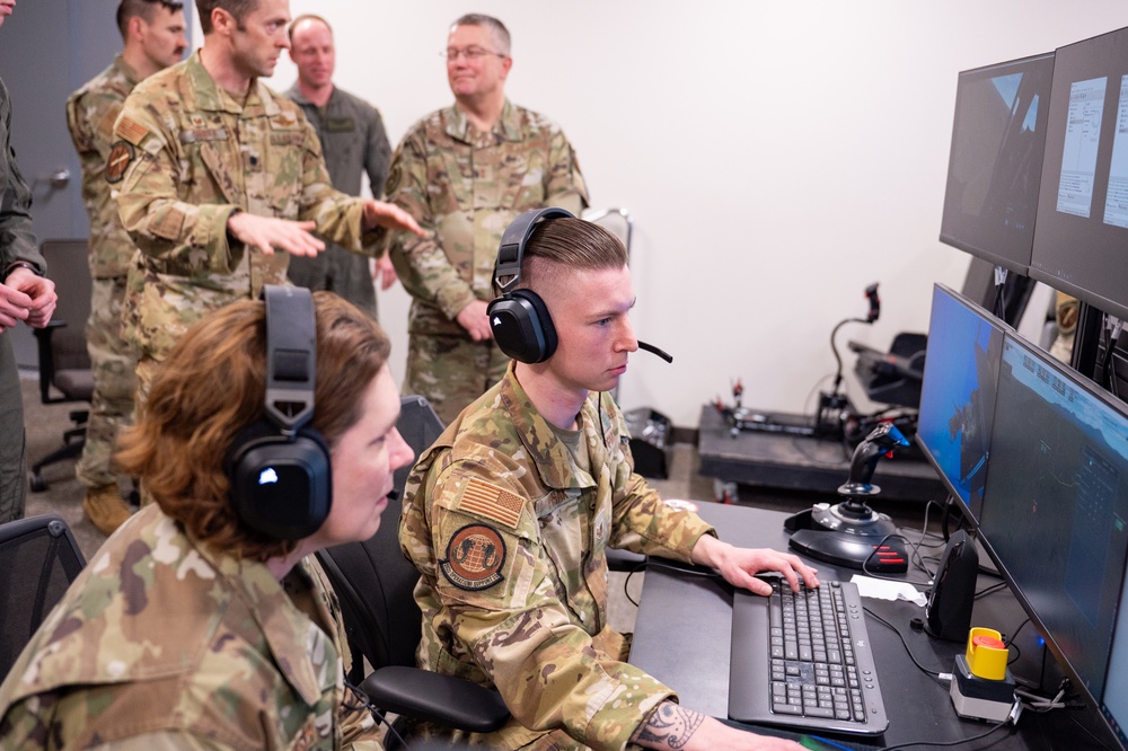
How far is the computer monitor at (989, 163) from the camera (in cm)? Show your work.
Edge pixels: (1041, 54), (1015, 273)
Real span ≈ 37.1 cm
Span in the image = √((1041 − 1015)² + (273 − 54)²) = 221 px
Focal length ≈ 1020 px
Distance from the camera = focal length × real span / span in the image = 1020 × 37.1 / 221 = 171.2 cm
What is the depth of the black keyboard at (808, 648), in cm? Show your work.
Edge pixels: (729, 668), (876, 669)
Real span ≈ 19.4 cm
Span in the image = √((876 − 729)² + (669 − 668)²) = 147 px
Distance from the camera = focal length × real span / span in the image = 1020 × 19.4 / 147 = 134.6 cm
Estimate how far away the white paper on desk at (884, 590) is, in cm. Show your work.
Edge pixels: (850, 582), (925, 595)
Real span ≈ 12.1 cm
Span in the image = √((925 − 850)² + (595 − 582)²) = 76 px
Distance from the camera = focal length × real span / span in the image = 1020 × 12.1 / 76 = 162.4 cm
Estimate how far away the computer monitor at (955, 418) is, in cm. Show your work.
Edge pixels: (937, 284), (975, 524)
Real span ≈ 39.6 cm
Span in the image = √((975 − 937)² + (524 − 284)²) = 243 px
Distance from the camera = focal length × real span / span in the image = 1020 × 39.6 / 243 = 166.2 cm
